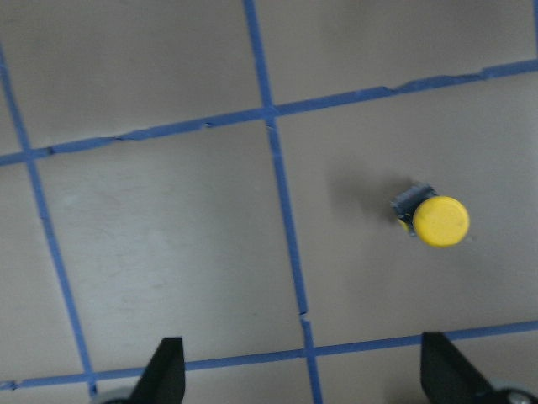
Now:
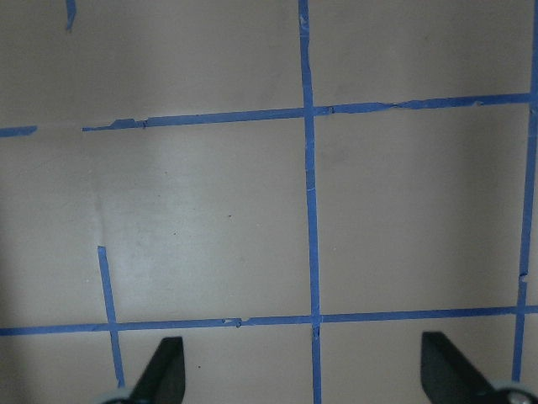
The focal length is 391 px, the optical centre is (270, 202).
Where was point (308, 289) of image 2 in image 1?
[73, 346]
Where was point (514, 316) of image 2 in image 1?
[304, 359]
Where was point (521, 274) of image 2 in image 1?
[301, 312]
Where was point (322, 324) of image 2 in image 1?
[97, 382]
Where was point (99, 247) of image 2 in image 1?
out of view
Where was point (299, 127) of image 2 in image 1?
[22, 173]
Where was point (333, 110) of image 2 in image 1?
[52, 151]
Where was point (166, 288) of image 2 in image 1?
out of view
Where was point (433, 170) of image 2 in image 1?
[175, 205]
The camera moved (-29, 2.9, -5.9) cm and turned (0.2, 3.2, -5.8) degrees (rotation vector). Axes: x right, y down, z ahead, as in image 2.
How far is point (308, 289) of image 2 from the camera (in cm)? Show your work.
Match in image 1: (73, 346)
Lens distortion: small
With the camera's turn undone = (73, 346) rotated by (-0.2, -3.2, 5.8) degrees = (30, 330)
Parallax in x = 30 − 308 = -278 px
Pixels from centre = 30 − 270 = -240 px
Depth = (focal length × move right − pixels from centre × move ahead) / parallax = (391 × (-29) − (-240) × (-5.9)) / (-278) = (-11339 − 1416) / (-278) = -12755 / (-278) = 45.9 cm
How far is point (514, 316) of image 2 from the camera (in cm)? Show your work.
Match in image 1: (304, 359)
Lens distortion: small
With the camera's turn undone = (304, 359) rotated by (-0.2, -3.2, 5.8) degrees = (266, 362)
Parallax in x = 266 − 514 = -248 px
Pixels from centre = 266 − 270 = -4 px
Depth = (focal length × move right − pixels from centre × move ahead) / parallax = (391 × (-29) − (-4) × (-5.9)) / (-248) = (-11339 − 23.6) / (-248) = -11362.6 / (-248) = 45.8 cm
